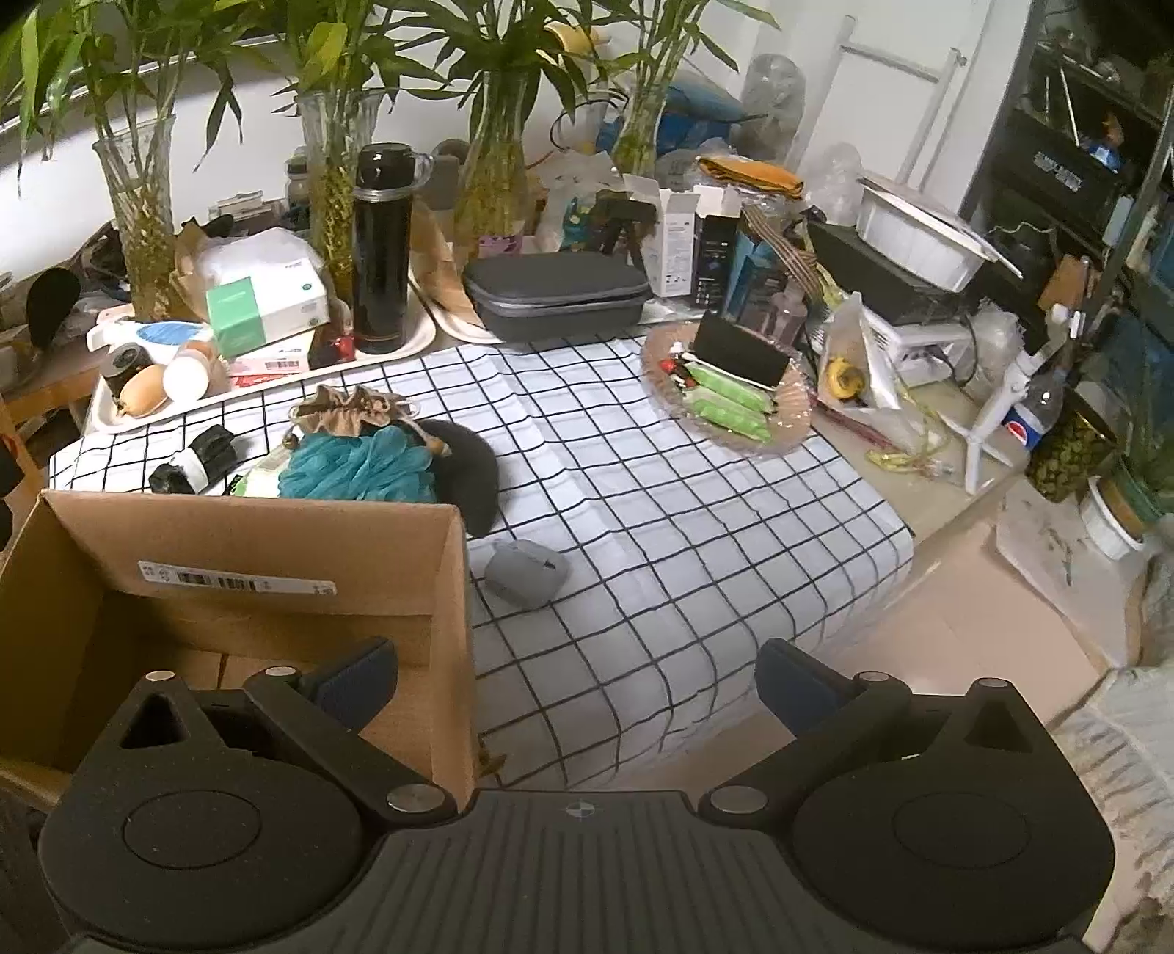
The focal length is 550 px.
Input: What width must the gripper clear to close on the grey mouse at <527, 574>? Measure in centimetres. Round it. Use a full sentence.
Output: The true width of the grey mouse at <527, 574> is 6 centimetres.
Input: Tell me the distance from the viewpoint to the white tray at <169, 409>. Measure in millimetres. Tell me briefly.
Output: The white tray at <169, 409> sits 463 millimetres from the camera.
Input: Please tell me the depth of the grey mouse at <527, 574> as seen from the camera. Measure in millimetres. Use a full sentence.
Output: The z-distance from the camera to the grey mouse at <527, 574> is 417 millimetres.
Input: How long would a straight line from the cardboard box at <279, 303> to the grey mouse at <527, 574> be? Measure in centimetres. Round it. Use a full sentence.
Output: The vector from the cardboard box at <279, 303> to the grey mouse at <527, 574> has a length of 40 centimetres.
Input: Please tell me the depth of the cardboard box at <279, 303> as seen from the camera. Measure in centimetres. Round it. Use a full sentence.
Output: Relative to the camera, the cardboard box at <279, 303> sits at a depth of 49 centimetres.
